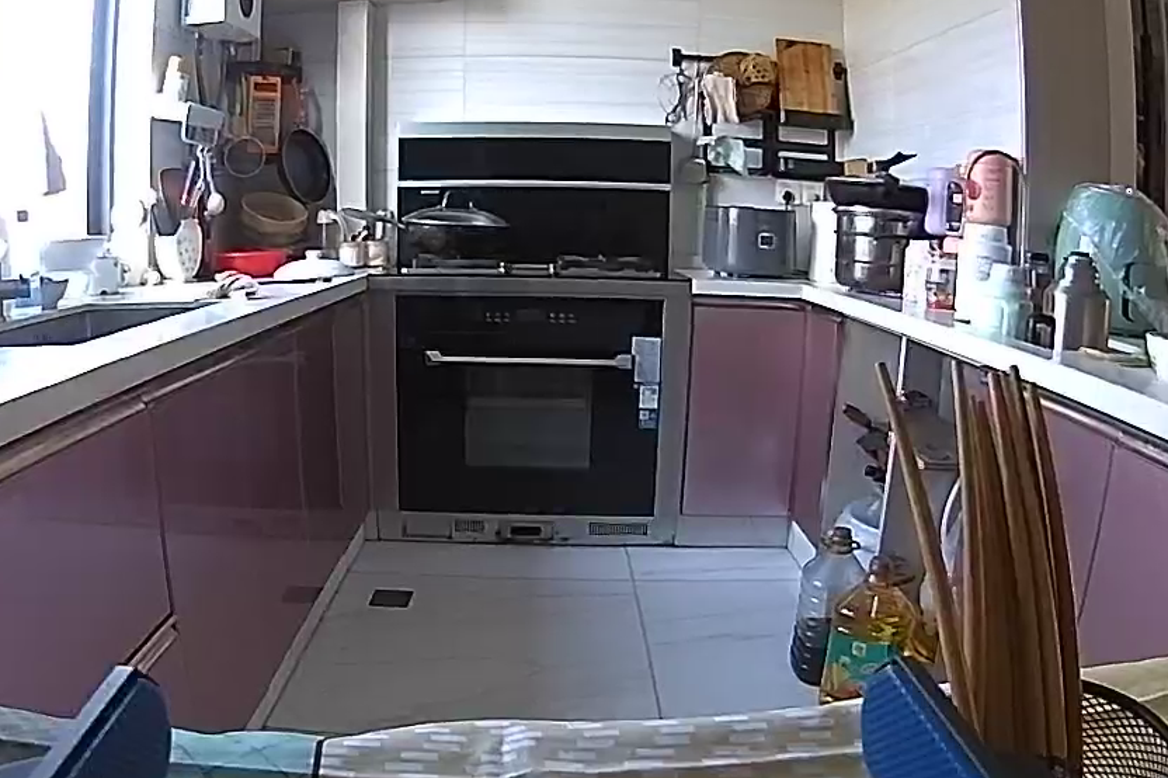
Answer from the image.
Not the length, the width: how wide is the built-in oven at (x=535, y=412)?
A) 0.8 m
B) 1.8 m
A
